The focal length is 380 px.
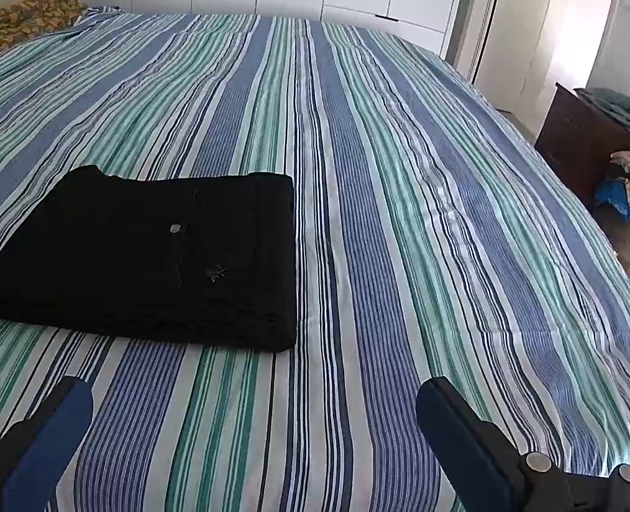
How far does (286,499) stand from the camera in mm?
217

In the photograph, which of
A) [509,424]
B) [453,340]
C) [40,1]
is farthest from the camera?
[40,1]

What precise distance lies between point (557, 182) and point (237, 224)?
709 mm

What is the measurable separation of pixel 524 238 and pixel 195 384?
19.40 inches

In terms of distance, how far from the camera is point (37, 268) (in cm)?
29.8

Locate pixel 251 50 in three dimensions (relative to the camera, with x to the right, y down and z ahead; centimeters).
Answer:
(-16.5, -61.0, 101.0)

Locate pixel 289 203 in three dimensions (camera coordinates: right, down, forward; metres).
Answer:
(-0.025, -0.054, 0.391)

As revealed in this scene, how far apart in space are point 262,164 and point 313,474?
16.47 inches

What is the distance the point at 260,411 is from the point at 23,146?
588 mm

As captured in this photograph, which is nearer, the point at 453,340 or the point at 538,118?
the point at 453,340

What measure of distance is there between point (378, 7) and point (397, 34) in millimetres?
210

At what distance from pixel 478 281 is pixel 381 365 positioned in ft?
0.622

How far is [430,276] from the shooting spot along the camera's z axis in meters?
0.425

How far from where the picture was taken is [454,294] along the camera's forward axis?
0.412 m

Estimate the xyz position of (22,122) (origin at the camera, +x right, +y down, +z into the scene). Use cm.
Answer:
(-54.5, -26.7, 54.6)

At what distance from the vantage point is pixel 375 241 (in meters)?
0.456

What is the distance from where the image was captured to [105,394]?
25.2 centimetres

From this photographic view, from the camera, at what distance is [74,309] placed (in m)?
0.283

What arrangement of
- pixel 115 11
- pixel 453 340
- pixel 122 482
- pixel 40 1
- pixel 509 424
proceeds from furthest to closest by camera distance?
pixel 115 11 → pixel 40 1 → pixel 453 340 → pixel 509 424 → pixel 122 482

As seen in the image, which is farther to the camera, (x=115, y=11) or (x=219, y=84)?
(x=115, y=11)

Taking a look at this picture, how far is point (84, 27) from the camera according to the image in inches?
42.61

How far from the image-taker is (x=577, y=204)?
648 mm

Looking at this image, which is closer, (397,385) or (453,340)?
(397,385)
